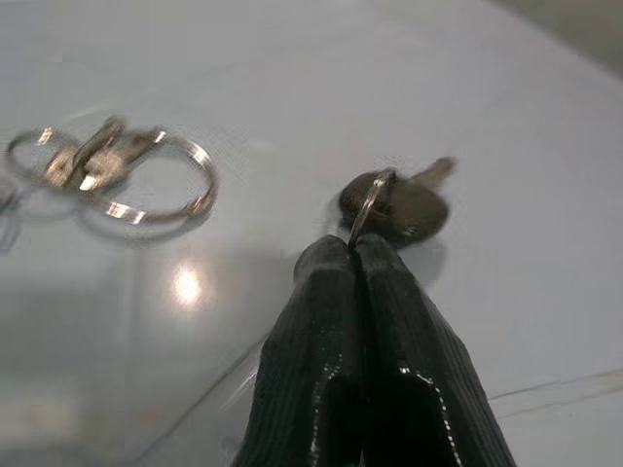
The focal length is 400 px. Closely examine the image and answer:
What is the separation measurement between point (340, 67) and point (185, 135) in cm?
10.6

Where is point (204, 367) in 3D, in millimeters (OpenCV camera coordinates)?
(-26, 34, 97)

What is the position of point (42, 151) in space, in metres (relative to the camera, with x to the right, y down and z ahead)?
(-0.081, -0.023, 0.119)

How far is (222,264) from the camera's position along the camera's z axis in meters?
0.115

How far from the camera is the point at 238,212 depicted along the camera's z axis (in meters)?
0.126

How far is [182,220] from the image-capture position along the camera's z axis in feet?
0.393

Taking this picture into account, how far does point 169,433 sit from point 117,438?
1.1 cm

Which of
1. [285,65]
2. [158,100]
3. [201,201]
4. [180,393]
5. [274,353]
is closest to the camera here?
[274,353]

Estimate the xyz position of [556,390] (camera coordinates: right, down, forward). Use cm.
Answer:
(6.9, 4.5, 10.9)

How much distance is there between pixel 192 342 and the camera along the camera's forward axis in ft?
0.328

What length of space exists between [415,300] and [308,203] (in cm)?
6.9

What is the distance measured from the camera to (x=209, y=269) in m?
0.113

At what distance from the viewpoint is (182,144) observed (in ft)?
0.452

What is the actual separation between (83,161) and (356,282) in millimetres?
92

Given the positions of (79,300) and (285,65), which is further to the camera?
(285,65)

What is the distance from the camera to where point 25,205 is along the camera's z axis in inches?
4.33

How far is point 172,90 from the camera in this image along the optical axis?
15.7 centimetres

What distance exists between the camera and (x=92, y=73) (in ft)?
0.500

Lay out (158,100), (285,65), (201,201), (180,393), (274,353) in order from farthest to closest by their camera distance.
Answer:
1. (285,65)
2. (158,100)
3. (201,201)
4. (180,393)
5. (274,353)

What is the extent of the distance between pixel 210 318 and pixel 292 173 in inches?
2.35

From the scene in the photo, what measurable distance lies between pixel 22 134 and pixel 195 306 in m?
0.077

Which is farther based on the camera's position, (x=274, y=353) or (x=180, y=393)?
(x=180, y=393)

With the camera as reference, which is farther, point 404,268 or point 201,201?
point 201,201
